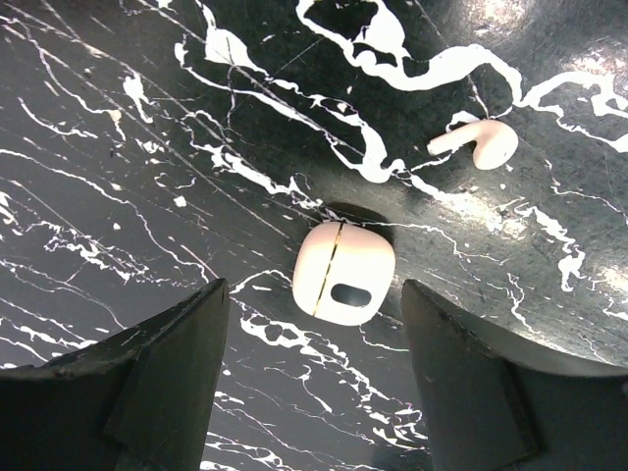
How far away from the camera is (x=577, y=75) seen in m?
0.13

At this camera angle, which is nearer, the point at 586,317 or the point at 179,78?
the point at 179,78

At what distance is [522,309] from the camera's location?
191mm

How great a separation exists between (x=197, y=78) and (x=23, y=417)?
14.4 centimetres

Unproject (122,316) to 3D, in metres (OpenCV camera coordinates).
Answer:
(-0.134, 0.053, 0.262)

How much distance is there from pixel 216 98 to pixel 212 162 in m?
0.03

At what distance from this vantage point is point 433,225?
0.576 ft

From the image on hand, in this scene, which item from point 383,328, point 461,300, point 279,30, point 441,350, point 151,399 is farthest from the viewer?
point 383,328

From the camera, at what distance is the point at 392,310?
209 millimetres

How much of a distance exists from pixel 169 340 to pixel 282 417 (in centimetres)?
22.8

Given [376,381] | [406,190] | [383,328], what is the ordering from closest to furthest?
[406,190] → [383,328] → [376,381]

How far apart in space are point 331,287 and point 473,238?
6.9 centimetres

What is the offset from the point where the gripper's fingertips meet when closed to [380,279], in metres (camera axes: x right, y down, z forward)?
(0.030, -0.002, 0.022)

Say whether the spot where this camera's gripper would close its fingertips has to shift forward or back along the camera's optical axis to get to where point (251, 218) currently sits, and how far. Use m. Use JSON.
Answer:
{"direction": "forward", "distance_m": 0.045}

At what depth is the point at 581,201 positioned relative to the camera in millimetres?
156

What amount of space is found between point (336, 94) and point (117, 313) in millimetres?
210

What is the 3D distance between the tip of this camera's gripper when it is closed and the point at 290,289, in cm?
6.8

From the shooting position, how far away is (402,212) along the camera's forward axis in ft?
0.57

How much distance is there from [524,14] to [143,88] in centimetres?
15.1

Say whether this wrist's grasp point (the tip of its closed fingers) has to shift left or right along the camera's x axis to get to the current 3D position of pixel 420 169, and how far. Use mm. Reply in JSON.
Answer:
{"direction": "right", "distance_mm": 45}

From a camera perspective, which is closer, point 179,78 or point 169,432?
point 169,432

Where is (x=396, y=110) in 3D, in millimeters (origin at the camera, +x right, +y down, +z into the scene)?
(31, -51, 151)

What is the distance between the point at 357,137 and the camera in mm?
161

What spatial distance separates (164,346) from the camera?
8.8 centimetres

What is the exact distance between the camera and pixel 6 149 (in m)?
0.20

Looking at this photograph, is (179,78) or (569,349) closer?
(179,78)

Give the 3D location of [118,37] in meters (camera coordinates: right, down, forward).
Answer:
(-0.083, -0.084, 0.158)
